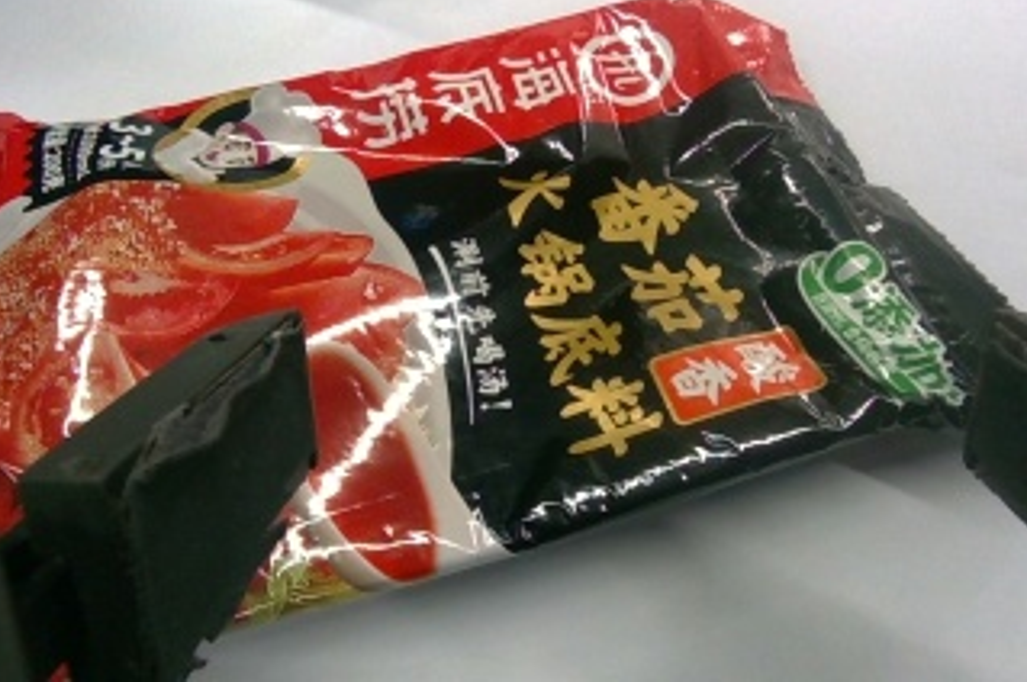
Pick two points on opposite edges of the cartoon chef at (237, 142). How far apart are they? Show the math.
Physical size ≈ 3.6 cm
Edges: (162, 170), (304, 119)
Size in pixels = √((304 − 162)² + (170 − 119)²) = 151 px
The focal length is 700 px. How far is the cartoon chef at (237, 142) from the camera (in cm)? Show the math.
Depth = focal length × physical size ÷ size in pixels = 700 × 3.6 ÷ 151 = 16.7 cm
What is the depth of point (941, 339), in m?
0.139
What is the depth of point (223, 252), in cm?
15.3
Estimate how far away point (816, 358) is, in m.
0.139
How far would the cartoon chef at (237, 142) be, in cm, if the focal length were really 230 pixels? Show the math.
Depth = focal length × physical size ÷ size in pixels = 230 × 3.6 ÷ 151 = 5.5 cm
